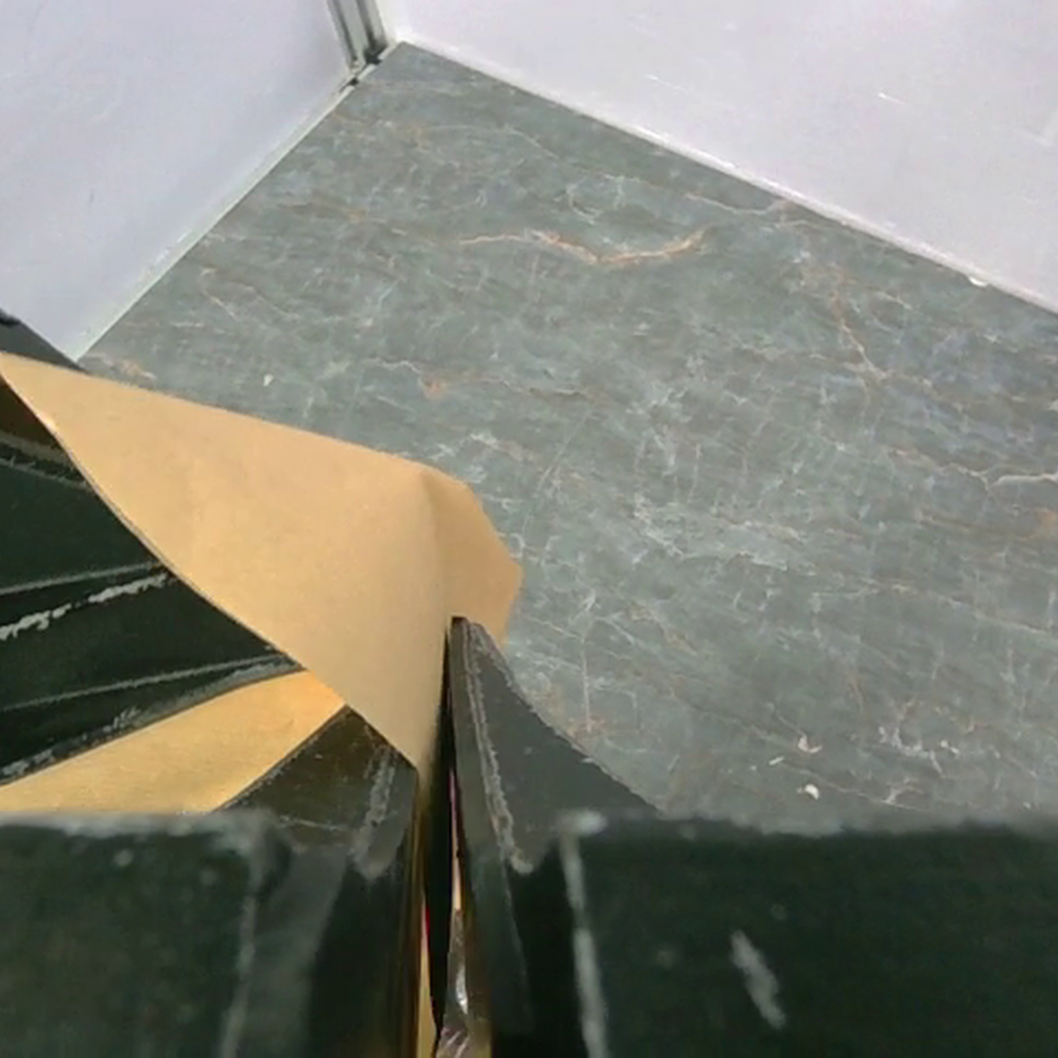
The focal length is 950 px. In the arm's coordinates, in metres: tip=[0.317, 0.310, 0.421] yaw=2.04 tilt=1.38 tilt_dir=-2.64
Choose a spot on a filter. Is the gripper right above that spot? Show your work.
Filter: pixel (274, 532)
Spot straight below the gripper: (439, 642)
Gap right in the image ≈ -0.012 m
Gap up in the image ≈ -0.001 m
Image right, in the arm's axes = (cos(yaw), sin(yaw)) = (cos(2.04), sin(2.04)) = (-0.452, 0.892)
Image up, in the arm's axes = (-sin(yaw), cos(yaw)) = (-0.892, -0.452)
Move = gap right · image right + gap up · image up = -0.012 · (-0.452, 0.892) + (-0.001) · (-0.892, -0.452) = (0.006, -0.010) m
Target = tip + move = (0.317, 0.310) + (0.006, -0.010) = (0.323, 0.300) m
Distance to move = √(0.006² + (-0.010)²) = 0.012 m
Lined up (within 0.02 m)? 0.012 < 0.02, so yes
